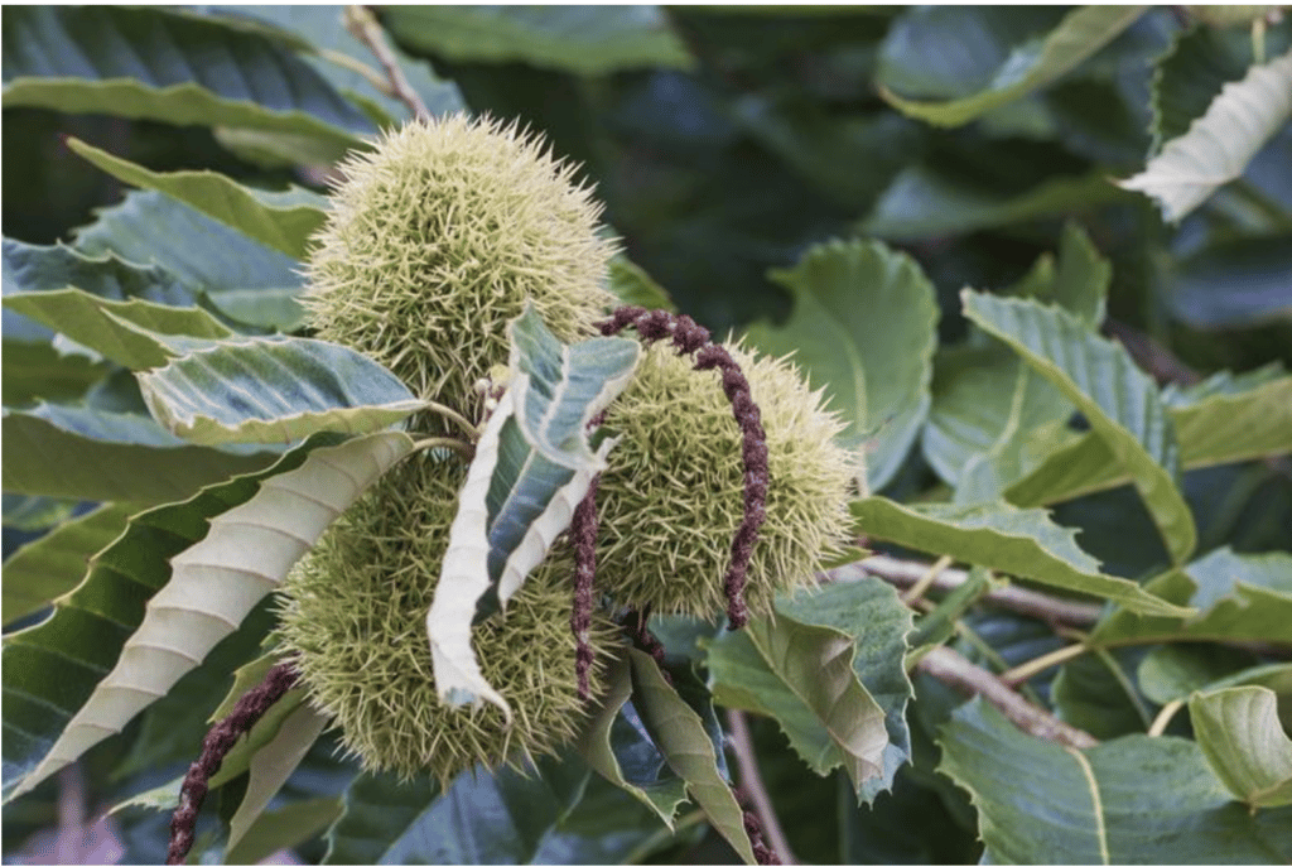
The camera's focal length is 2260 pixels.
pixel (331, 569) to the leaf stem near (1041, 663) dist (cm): 22.2
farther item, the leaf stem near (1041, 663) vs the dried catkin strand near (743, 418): leaf stem
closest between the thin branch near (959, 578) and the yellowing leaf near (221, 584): yellowing leaf
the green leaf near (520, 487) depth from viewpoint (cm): 41.0
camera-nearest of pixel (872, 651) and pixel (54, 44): pixel (872, 651)
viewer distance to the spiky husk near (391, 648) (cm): 42.6
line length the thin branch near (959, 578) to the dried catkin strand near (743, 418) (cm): 19.2
